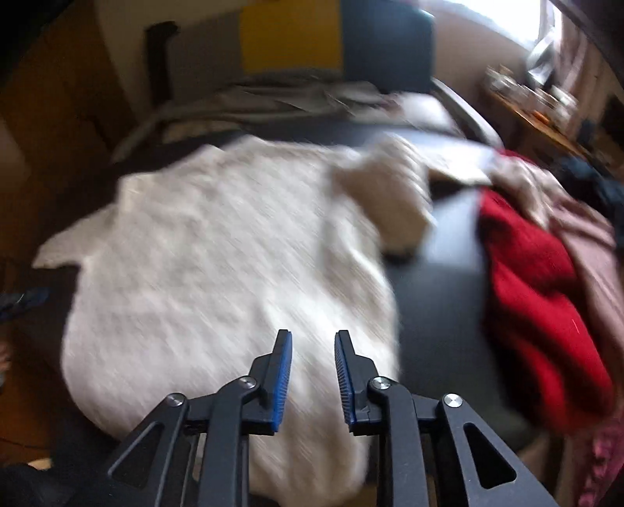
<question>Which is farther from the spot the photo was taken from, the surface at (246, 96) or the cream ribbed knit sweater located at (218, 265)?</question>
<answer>I'd go with the surface at (246, 96).</answer>
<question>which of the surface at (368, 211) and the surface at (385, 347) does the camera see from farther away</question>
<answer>My answer is the surface at (368, 211).</answer>
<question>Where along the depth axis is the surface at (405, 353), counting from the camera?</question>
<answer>Around 20.2 cm.</answer>
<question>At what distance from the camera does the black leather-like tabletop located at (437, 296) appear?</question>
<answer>Looks like 22.6 cm.</answer>
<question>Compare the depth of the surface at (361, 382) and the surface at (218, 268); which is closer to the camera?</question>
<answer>I'd say the surface at (361, 382).</answer>
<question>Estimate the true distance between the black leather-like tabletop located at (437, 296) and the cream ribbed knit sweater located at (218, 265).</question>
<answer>My estimate is 22.7 cm.</answer>
